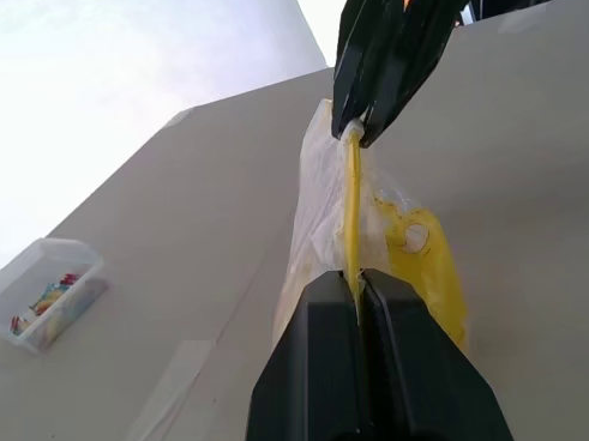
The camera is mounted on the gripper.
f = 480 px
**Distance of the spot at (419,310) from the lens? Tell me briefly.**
Somewhere near 74 mm.

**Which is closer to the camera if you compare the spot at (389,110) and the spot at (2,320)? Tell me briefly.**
Pretty sure it's the spot at (389,110).

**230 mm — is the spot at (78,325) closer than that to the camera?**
no

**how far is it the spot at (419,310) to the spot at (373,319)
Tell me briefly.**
The distance is about 8 mm.

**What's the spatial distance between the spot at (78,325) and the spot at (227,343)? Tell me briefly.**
Best guess: 183 mm.

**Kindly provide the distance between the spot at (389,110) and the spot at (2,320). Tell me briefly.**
Estimated: 478 mm.

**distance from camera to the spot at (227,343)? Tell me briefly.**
The depth is 313 mm.

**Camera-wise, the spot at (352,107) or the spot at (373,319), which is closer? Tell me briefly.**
Pretty sure it's the spot at (373,319).

